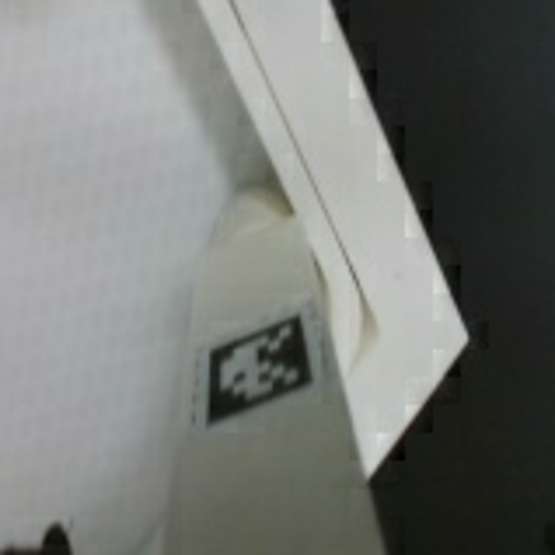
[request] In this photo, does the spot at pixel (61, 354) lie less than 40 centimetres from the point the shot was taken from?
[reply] Yes
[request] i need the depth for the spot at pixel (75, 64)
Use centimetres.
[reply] 17.2
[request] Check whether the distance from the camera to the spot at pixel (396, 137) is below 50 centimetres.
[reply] Yes
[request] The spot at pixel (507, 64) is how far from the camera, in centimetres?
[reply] 18.5
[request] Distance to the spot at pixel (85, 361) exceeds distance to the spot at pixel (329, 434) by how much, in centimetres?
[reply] 10.3
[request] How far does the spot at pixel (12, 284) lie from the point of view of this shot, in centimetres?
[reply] 18.2
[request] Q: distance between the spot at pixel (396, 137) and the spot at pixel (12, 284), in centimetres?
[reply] 13.1
